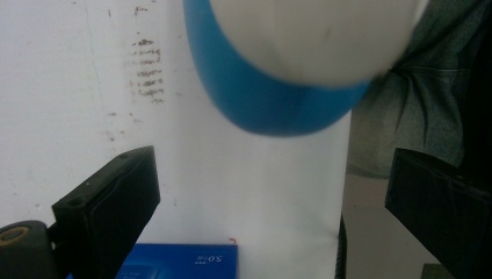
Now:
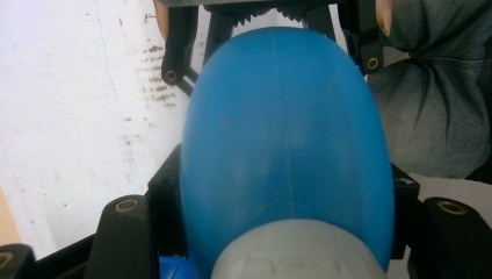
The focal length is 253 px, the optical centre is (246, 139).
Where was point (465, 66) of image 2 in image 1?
[441, 75]
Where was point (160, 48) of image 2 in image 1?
[150, 42]
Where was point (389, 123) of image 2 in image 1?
[372, 128]
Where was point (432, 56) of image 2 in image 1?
[411, 65]
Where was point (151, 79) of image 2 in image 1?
[139, 73]
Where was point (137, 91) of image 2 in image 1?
[123, 85]
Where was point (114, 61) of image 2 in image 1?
[100, 52]
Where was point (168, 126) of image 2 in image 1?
[155, 122]
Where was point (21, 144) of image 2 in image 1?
out of view
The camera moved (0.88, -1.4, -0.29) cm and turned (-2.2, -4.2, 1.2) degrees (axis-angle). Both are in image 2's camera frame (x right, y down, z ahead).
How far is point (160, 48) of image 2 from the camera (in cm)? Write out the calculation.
In image 1: (150, 42)
Lens distortion: small
Without the rotation = (150, 42) rotated by (2.2, 4.2, -1.2) degrees = (167, 35)
Shift in y = 35 - 48 = -13 px
Pixels from centre = 35 - 139 = -104 px
Depth = (focal length * move down - pixels from centre * move ahead) / shift = (253 * (-1.4) - (-104) * (-0.29)) / (-13) = (-354.2 - 30.16) / (-13) = -384.36 / (-13) = 29.6 cm
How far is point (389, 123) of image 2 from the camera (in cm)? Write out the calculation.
In image 1: (372, 128)
Lens distortion: small
Without the rotation = (372, 128) rotated by (2.2, 4.2, -1.2) degrees = (396, 115)
Shift in y = 115 - 123 = -8 px, too small to triangulate
Estimated depth: about 40.5 cm
